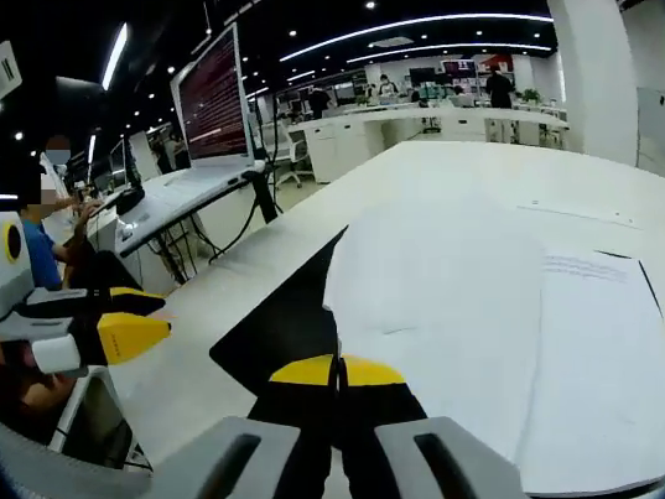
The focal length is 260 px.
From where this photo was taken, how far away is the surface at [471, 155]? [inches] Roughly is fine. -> 27 in
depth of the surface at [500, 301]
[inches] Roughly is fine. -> 8 in
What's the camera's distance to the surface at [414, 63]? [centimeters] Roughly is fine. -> 478 cm
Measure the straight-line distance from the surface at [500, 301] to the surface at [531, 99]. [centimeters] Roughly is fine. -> 554 cm
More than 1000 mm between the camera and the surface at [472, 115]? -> Yes
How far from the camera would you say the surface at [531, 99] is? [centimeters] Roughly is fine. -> 325 cm
